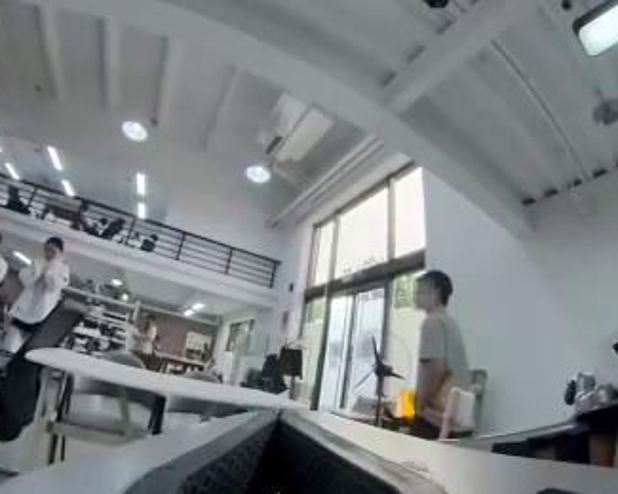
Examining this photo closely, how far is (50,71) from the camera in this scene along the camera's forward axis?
4030mm

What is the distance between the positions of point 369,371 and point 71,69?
8099 mm

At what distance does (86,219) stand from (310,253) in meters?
5.255

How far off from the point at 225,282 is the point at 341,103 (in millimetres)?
5339

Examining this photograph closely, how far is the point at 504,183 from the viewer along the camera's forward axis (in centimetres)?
234.1

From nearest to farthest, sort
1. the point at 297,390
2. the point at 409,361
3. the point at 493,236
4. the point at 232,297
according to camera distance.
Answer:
the point at 493,236, the point at 409,361, the point at 297,390, the point at 232,297

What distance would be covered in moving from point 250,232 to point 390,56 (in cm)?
590.7

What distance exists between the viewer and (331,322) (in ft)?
17.656

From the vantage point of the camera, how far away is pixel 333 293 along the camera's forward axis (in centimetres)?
554.8

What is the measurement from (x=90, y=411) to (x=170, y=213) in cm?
574.2

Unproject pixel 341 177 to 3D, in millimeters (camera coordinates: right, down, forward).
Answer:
(657, -1390, 5753)

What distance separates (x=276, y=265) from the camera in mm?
7142

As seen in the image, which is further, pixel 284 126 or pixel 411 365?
pixel 284 126

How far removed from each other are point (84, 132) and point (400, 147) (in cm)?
667.3

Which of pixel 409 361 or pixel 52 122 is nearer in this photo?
pixel 409 361

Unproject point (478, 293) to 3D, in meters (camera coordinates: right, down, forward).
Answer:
(1.793, 0.462, 2.856)

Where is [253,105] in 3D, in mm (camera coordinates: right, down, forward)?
(-1013, -2792, 5289)

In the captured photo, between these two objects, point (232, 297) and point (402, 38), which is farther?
point (232, 297)

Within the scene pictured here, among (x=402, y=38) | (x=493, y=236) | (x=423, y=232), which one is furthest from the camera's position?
(x=423, y=232)

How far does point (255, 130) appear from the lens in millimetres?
5819

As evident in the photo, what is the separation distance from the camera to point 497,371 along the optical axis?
2.333m

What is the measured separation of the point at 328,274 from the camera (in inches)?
233.55

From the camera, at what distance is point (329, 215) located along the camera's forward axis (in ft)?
22.062
